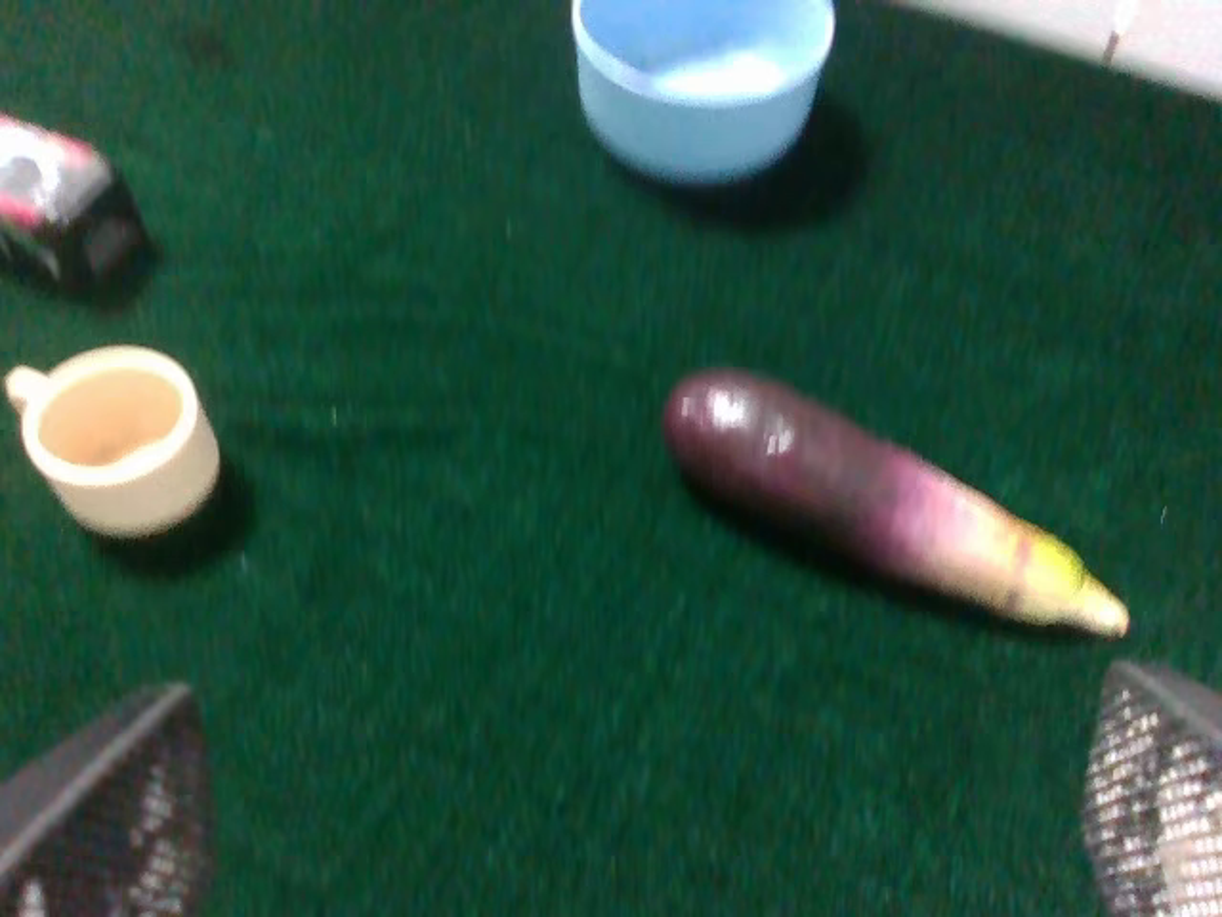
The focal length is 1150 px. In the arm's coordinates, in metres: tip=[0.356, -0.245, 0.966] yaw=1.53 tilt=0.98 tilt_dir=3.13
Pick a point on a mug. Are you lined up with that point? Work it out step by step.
Mug: pixel (117, 430)
Spot straight below the gripper: below the image
Offset right in the image ≈ -0.193 m
Offset up in the image ≈ 0.205 m
Image right, in the arm's axes = (cos(yaw), sin(yaw)) = (cos(1.53), sin(1.53)) = (0.041, 0.999)
Image up, in the arm's axes = (-sin(yaw), cos(yaw)) = (-0.999, 0.041)
Move = offset right * image right + offset up * image up = -0.193 * (0.041, 0.999) + 0.205 * (-0.999, 0.041) = (-0.213, -0.184) m
Goal = tip + move = (0.356, -0.245) + (-0.213, -0.184) = (0.143, -0.429) m
Length of the move = sqrt((-0.213)^2 + (-0.184)^2) = 0.281 m
Lined up (within 0.02 m)? 0.281 >= 0.02, so no
